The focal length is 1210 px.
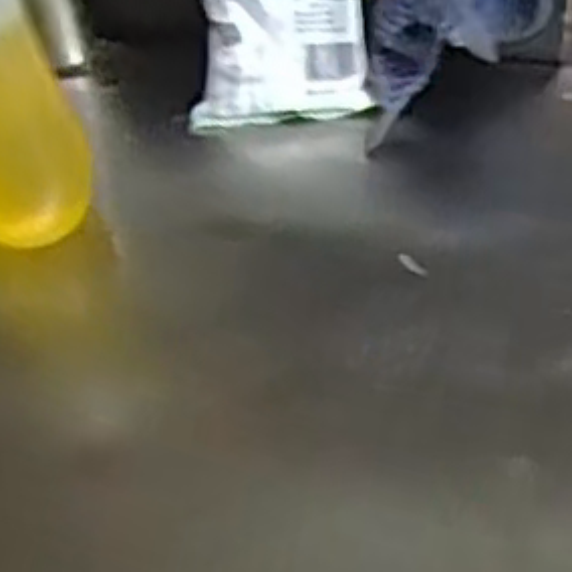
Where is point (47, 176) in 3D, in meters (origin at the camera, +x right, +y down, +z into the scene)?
(-0.130, -0.060, 0.691)

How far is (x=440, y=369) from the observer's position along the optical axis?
2.023 ft

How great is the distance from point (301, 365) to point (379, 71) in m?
0.208

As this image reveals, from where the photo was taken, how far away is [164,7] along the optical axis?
80.1cm

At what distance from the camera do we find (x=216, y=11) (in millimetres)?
744

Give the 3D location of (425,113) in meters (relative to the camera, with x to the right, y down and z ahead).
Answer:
(0.093, -0.114, 0.809)

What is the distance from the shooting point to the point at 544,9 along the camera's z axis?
28.02 inches

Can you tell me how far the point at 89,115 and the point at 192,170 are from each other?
75mm

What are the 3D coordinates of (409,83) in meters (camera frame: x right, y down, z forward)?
(0.076, -0.123, 0.749)

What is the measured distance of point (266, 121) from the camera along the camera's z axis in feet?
2.504

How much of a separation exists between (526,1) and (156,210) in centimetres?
30.0

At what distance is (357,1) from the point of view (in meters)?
0.721

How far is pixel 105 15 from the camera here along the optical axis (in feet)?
2.723

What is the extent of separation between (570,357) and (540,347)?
17mm

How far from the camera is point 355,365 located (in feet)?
2.080

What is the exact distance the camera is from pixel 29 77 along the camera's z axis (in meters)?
0.643
